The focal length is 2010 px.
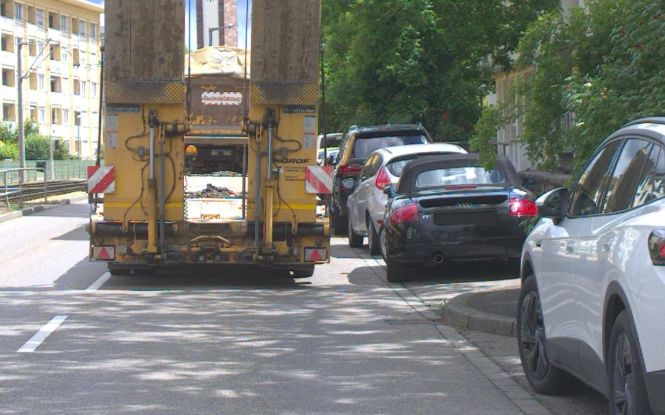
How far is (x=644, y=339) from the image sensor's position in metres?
9.19

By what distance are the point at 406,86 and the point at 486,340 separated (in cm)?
3223

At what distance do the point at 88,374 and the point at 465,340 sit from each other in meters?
3.58

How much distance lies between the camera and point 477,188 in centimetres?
2209

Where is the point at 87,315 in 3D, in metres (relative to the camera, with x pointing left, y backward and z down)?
(2.15, -17.62, 0.95)

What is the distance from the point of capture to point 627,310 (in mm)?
9446

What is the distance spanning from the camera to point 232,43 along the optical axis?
31.9 metres

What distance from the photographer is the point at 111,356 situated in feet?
47.3

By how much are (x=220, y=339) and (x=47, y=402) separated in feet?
12.9

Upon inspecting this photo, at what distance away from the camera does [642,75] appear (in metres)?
15.8

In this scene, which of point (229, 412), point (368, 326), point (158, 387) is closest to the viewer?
point (229, 412)

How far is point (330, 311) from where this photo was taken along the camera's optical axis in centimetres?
1837

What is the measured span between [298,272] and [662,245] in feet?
44.1

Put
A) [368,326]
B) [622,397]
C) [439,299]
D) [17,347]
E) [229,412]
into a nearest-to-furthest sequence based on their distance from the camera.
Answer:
1. [622,397]
2. [229,412]
3. [17,347]
4. [368,326]
5. [439,299]

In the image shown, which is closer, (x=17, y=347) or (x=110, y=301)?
(x=17, y=347)

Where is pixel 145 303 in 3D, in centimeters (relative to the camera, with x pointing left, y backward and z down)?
(178, -1913, 91)

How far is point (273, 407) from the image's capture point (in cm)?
1164

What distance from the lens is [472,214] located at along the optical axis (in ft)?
70.9

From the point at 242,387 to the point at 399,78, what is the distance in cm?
3495

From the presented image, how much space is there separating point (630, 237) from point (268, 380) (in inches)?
169

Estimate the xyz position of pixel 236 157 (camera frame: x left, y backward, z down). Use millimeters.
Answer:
(1537, -32261, -800)

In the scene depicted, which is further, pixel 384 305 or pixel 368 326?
pixel 384 305

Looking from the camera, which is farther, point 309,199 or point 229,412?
point 309,199
